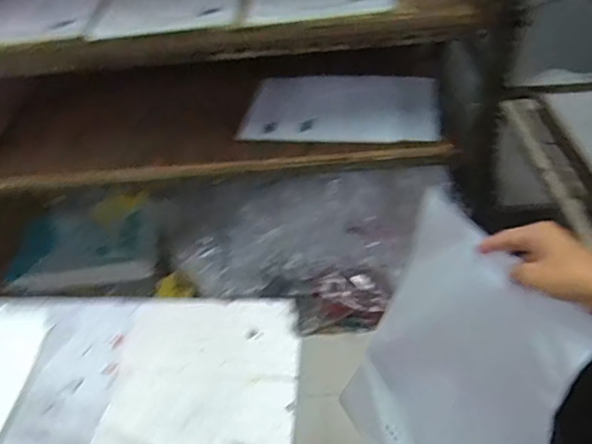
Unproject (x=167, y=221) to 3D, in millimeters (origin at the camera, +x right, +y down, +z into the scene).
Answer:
(-489, -1, 2007)

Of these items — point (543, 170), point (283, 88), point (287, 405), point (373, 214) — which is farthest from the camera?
point (373, 214)

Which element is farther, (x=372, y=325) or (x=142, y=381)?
(x=372, y=325)

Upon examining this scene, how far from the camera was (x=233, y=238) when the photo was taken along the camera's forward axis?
1709mm

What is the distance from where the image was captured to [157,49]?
1109 mm

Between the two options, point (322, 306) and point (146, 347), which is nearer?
point (146, 347)

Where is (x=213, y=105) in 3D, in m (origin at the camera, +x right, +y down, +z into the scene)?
(-0.196, -0.279, 1.258)

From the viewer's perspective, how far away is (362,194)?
1557 millimetres

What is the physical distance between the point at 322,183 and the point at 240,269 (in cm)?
39.1

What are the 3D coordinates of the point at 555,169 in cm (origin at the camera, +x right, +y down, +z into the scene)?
(44.9, -9.0, 88.1)

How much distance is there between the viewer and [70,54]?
111.4 cm

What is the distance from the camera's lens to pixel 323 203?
163.0 centimetres

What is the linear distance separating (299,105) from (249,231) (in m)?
0.554

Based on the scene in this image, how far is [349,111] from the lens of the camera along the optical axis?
1.278 metres

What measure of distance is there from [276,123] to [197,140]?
0.644 ft

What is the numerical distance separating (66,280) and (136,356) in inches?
46.40

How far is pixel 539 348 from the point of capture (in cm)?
51.1

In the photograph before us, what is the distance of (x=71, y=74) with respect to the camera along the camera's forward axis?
1.151 m

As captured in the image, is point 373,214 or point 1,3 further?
point 373,214

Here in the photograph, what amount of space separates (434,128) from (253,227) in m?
0.693

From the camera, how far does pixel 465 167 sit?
1.344 meters

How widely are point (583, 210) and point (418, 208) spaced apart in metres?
0.676

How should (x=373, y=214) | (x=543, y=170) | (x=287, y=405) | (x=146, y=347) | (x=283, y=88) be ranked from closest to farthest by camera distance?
(x=287, y=405)
(x=146, y=347)
(x=543, y=170)
(x=283, y=88)
(x=373, y=214)
